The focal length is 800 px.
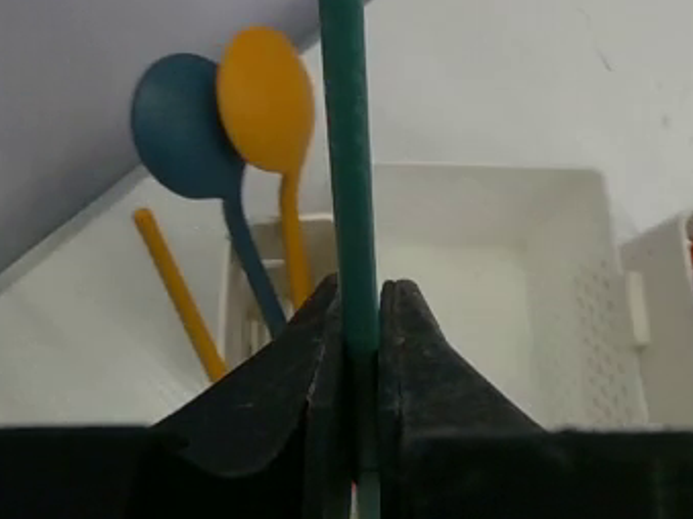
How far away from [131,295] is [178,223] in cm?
4.3

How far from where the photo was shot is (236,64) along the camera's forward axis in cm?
22.8

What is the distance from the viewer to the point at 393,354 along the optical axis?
0.338 ft

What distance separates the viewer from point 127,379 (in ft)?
1.254

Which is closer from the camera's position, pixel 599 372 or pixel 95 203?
pixel 599 372

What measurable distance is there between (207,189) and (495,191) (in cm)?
16.0

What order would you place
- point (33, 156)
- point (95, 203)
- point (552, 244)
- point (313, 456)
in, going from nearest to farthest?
point (313, 456), point (33, 156), point (552, 244), point (95, 203)

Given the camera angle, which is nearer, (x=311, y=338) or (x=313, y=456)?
(x=313, y=456)

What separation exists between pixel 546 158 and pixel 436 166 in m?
0.152

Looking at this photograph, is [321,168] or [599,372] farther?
[321,168]

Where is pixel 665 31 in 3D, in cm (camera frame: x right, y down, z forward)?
(21.3, -15.2, 51.0)

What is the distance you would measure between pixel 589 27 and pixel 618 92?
50 mm

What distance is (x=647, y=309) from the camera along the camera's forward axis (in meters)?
0.309

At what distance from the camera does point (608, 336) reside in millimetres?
336

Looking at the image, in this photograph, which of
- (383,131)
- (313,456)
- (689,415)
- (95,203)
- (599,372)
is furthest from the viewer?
(383,131)

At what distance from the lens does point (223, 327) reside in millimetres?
264

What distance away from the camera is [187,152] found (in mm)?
232

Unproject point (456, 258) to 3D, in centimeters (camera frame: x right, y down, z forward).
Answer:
(5.9, -0.1, 42.3)

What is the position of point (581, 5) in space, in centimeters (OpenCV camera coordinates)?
(15.4, -16.7, 50.4)

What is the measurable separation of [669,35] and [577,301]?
9.66 inches

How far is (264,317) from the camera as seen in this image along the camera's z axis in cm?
29.4

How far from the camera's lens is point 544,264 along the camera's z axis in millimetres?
403

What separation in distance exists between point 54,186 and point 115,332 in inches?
3.12
